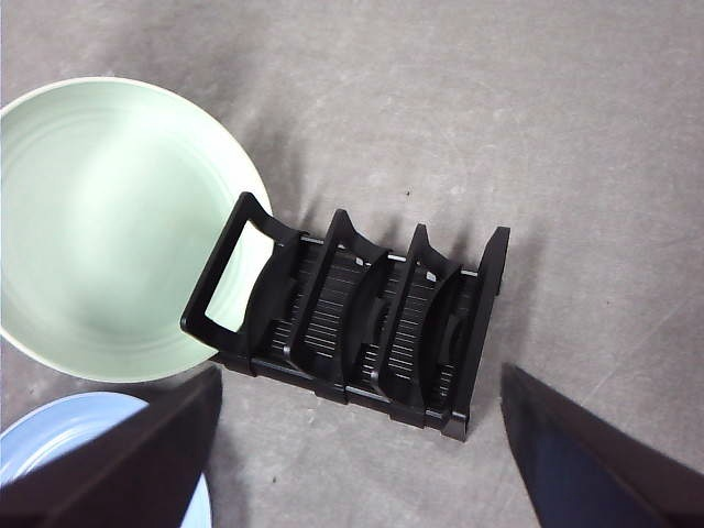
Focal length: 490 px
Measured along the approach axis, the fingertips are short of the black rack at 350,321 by 20.0 centimetres.
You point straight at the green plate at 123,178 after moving 16.5 centimetres to the left and 0.1 centimetres up.
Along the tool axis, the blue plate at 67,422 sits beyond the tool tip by 19.6 centimetres.
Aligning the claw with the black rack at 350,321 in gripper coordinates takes 0.8 centimetres to the left and 9.0 centimetres down.
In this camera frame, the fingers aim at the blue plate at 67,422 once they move down.
